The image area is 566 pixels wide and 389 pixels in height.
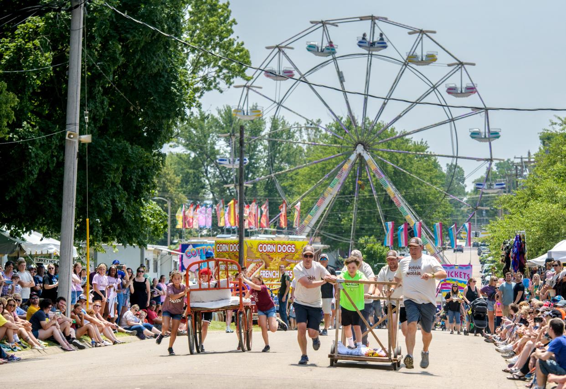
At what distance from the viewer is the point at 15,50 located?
20.8m

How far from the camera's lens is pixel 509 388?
35.4 feet

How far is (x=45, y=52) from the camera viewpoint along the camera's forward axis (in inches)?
834

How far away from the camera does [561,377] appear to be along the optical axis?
9750 millimetres

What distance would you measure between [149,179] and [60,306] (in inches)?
339

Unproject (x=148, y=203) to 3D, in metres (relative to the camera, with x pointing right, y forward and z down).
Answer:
(-4.81, 28.00, 0.33)

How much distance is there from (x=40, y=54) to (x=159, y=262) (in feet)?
116

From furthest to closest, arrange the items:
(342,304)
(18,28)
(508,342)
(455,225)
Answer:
(455,225) > (18,28) > (508,342) > (342,304)

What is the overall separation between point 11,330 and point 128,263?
3309 centimetres

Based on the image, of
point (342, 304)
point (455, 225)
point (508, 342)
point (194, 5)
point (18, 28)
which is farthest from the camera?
point (455, 225)

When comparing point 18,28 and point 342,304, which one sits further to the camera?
point 18,28

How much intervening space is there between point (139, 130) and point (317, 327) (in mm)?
14970

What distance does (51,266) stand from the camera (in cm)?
2020

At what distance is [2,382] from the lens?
35.2ft

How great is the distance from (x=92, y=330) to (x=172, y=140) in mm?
12143

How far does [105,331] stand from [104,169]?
559cm

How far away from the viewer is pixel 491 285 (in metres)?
25.0

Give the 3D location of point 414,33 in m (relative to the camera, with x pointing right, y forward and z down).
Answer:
(6.93, 41.34, -8.55)

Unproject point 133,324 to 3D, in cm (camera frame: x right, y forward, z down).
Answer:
(-404, 2111, 351)

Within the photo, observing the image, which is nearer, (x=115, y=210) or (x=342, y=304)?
(x=342, y=304)

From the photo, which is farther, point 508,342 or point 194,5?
point 194,5

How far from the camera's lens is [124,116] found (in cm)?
2523

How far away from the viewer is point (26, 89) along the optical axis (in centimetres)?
2073
